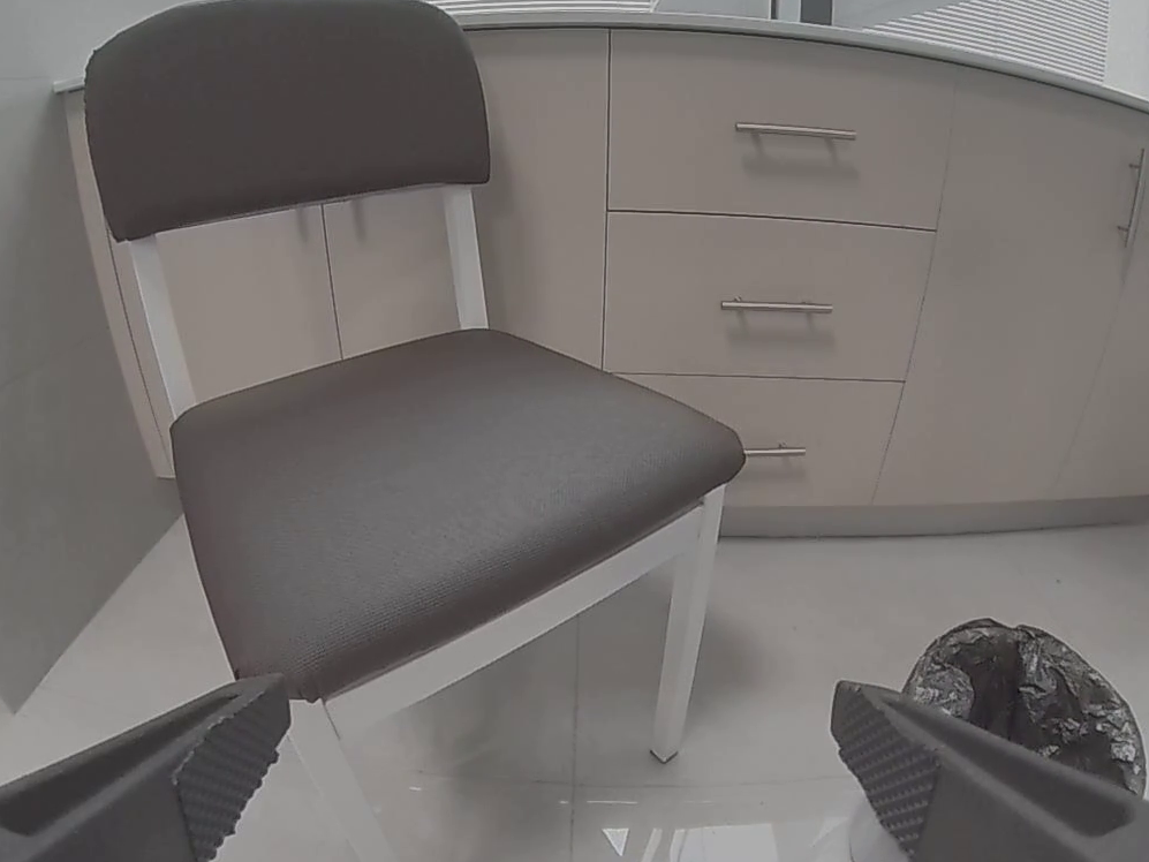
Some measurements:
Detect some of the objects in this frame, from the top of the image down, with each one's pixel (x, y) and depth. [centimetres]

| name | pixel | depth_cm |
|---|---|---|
| beige drawer cabinet | [701, 122] | 67.0 |
| beige drawer cabinet | [692, 294] | 76.8 |
| beige drawer cabinet | [809, 441] | 85.4 |

